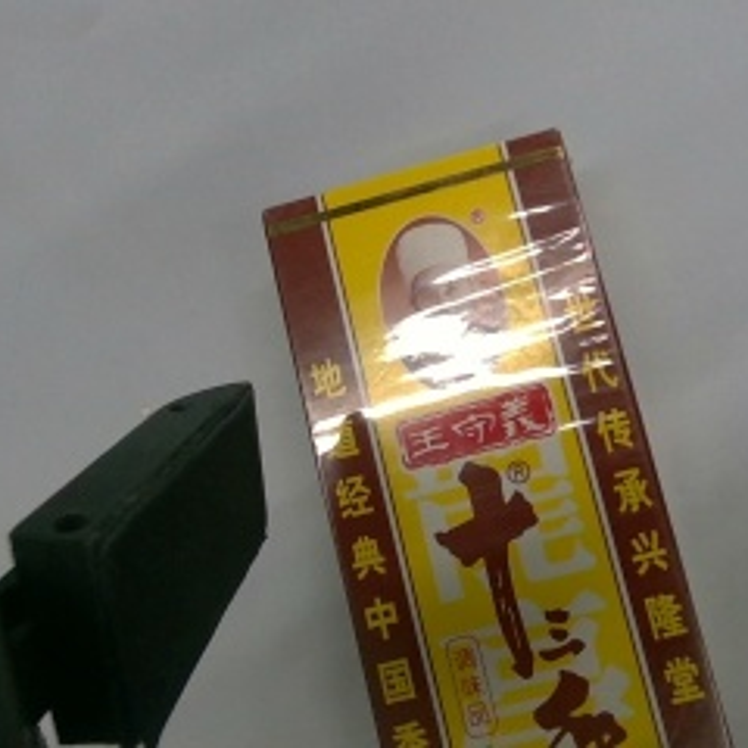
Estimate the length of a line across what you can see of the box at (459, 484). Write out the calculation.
Physical size ≈ 5.6 cm
Edge pixels: (333, 518), (643, 435)
Size in pixels = √((643 - 333)² + (518 - 435)²) = 321 px
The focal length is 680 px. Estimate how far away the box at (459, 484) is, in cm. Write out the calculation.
Distance = focal length × physical size / size in pixels = 680 × 5.6 / 321 = 11.9 cm
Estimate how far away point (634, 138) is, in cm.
14.8
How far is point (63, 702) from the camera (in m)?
0.063
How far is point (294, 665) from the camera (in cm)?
14.2
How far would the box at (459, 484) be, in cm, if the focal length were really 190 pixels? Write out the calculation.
Distance = focal length × physical size / size in pixels = 190 × 5.6 / 321 = 3.3 cm
